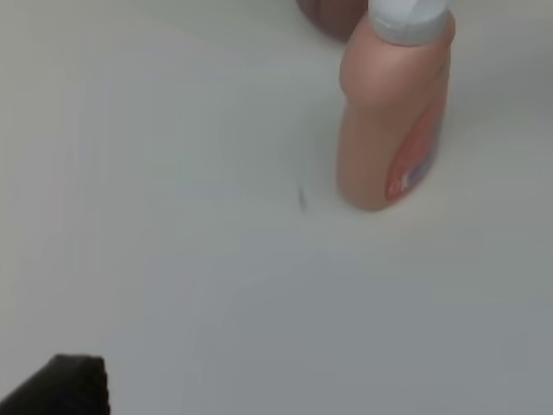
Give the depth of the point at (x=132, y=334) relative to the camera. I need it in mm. about 329 mm
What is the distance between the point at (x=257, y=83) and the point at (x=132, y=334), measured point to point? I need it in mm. about 118 mm
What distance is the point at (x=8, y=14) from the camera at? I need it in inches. about 15.9 in
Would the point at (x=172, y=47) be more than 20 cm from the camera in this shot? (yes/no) yes
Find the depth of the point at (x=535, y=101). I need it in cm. about 37.6 cm
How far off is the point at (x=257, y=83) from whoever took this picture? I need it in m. about 0.383 m
